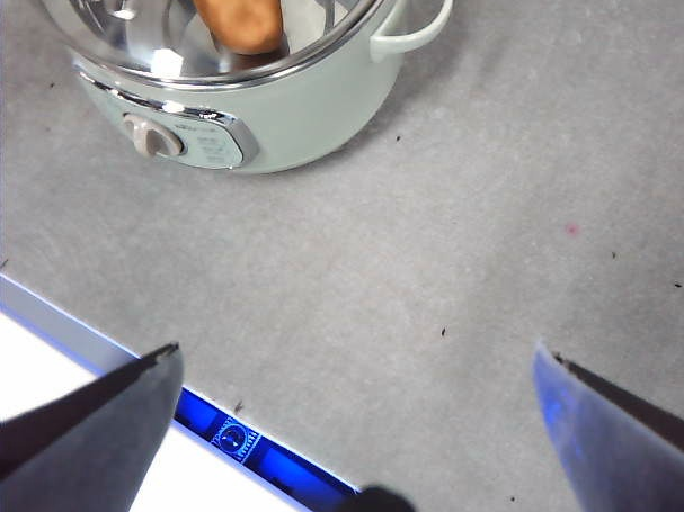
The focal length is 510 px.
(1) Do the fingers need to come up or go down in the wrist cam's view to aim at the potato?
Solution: Up
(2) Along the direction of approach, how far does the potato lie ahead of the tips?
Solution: 25.3 centimetres
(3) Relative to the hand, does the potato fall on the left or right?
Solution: Left
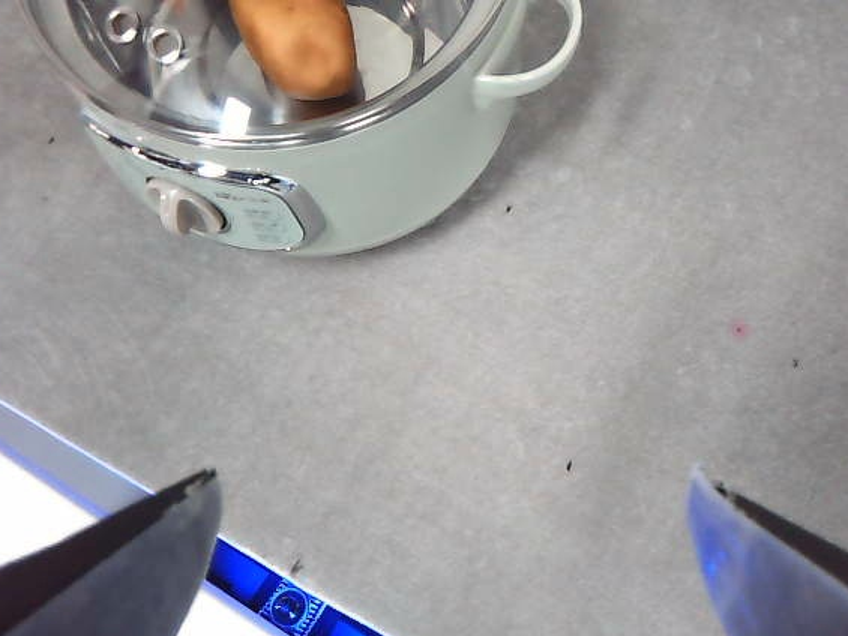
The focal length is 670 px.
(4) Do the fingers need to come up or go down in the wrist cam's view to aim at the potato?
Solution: Up
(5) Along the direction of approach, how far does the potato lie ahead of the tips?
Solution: 25.4 centimetres
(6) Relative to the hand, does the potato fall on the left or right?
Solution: Left
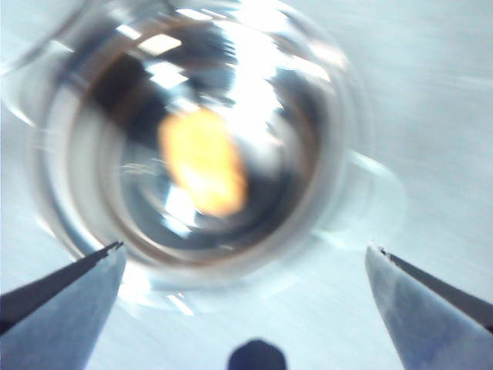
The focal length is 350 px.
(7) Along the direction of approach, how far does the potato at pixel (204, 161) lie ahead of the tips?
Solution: 14.5 centimetres
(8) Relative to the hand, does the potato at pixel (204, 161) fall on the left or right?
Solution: Left
